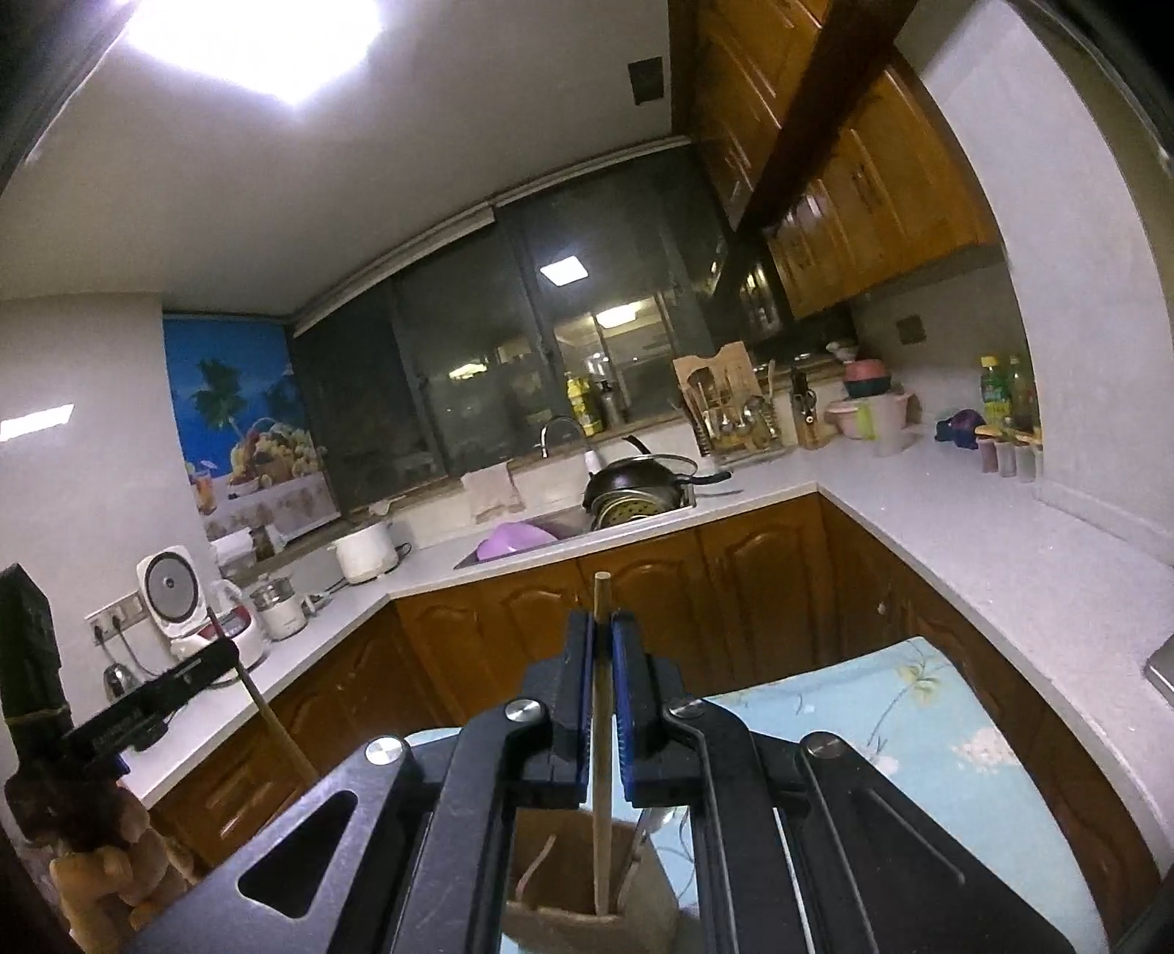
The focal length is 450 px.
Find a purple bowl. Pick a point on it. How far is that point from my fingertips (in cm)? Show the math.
Where the fingertips would meet: at (600, 628), depth: about 12.9 cm
Purple bowl: at (511, 538), depth: about 153.3 cm
Forward = object depth - fingertip depth = 153.3 - 12.9 = 140.4 cm
Right of the fingertips: about -29.1 cm
Down from the fingertips: about 8.4 cm
Straight-line distance = sqrt(forward^2 + right^2 + down^2) = sqrt(140.4^2 + (-29.1)^2 + 8.4^2) = 143.6 cm
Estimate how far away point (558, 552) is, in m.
1.294
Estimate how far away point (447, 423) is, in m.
2.009
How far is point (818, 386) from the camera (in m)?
1.535
